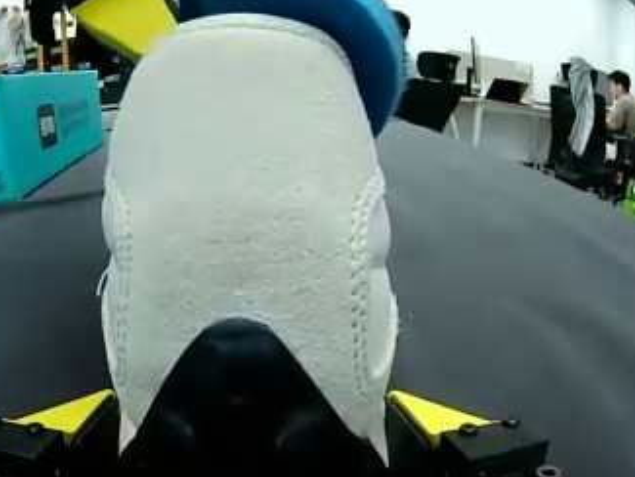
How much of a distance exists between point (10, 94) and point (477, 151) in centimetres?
66.1

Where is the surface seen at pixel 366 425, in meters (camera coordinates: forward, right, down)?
(0.081, 0.011, 0.039)

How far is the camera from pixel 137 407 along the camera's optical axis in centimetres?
7.4

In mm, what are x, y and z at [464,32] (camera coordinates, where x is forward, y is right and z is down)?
(3173, 1354, -1795)

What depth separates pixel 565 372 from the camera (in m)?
0.154

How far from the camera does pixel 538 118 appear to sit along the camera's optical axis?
367.1cm

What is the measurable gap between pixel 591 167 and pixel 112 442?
298.8cm

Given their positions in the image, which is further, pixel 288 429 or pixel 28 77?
pixel 28 77

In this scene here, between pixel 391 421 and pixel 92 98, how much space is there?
2.322 ft

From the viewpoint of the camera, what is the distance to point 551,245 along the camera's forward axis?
0.936 feet

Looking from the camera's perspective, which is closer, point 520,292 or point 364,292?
point 364,292

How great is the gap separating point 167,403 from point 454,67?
230.9cm

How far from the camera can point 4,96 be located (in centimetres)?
31.7

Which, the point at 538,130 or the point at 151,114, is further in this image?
the point at 538,130

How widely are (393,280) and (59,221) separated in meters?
0.269

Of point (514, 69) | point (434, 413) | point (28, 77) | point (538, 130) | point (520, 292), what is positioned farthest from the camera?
point (538, 130)

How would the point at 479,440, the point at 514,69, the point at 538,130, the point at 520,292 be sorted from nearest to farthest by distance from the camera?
the point at 479,440 < the point at 520,292 < the point at 514,69 < the point at 538,130

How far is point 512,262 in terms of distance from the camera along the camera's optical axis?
25.5 cm

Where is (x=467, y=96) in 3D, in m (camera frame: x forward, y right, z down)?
(2.991, 1.219, -1.104)

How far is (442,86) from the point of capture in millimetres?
2044

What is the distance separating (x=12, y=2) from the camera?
7.543 ft

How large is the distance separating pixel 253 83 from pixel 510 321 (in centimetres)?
17.5

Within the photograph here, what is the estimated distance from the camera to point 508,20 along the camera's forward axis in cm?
319.7
